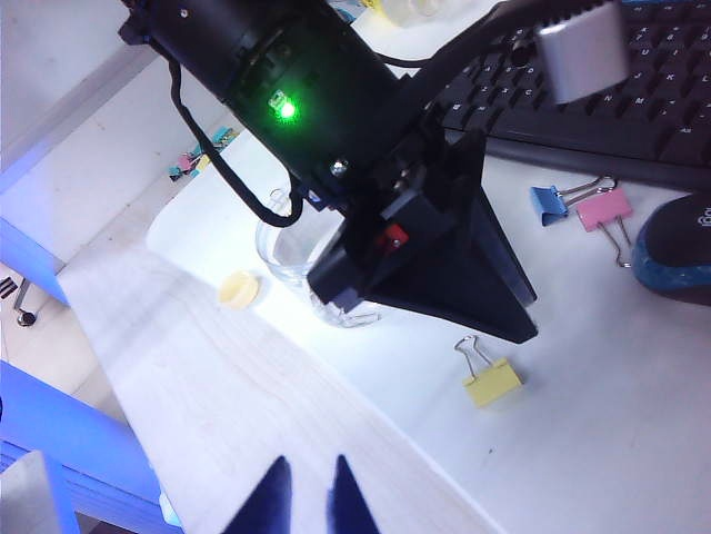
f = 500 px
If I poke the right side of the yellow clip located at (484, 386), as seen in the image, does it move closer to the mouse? no
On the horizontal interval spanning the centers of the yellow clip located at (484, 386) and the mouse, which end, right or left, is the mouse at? right
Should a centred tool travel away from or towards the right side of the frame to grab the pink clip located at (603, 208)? towards
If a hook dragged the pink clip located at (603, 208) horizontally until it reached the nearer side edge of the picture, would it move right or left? right
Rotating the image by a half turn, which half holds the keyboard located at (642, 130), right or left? left
